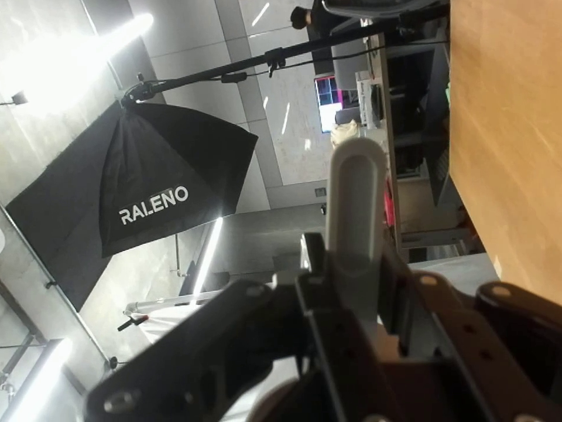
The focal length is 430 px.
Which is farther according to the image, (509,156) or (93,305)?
(93,305)

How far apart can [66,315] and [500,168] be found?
11.240 feet

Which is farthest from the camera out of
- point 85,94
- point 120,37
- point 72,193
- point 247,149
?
point 120,37

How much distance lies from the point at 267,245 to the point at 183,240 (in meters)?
1.320

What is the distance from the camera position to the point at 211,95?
5658 mm

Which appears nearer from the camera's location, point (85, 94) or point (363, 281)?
point (363, 281)

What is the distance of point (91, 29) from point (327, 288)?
462.1 cm

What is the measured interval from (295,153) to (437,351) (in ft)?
19.516

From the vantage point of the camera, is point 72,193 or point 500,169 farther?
point 72,193

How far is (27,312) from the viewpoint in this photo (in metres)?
2.860

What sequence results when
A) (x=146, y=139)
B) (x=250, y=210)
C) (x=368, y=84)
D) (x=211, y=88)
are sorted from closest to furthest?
1. (x=146, y=139)
2. (x=368, y=84)
3. (x=211, y=88)
4. (x=250, y=210)

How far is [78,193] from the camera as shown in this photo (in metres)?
3.494

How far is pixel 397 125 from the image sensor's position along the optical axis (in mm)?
2875

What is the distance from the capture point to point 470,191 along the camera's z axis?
632mm

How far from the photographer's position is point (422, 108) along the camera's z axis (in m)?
2.862

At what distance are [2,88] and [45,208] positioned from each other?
2.860 ft

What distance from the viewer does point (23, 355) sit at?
282.1 centimetres

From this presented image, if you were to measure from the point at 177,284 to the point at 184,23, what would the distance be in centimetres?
305.3

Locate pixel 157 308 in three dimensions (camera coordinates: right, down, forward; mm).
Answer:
(-573, 450, 1975)

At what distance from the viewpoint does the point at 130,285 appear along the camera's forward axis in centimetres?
412.1

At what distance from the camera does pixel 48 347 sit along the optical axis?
255.8 cm

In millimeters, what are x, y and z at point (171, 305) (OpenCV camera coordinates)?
(-511, 437, 1980)

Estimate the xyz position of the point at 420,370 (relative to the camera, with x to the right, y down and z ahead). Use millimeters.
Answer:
(30, 35, 95)
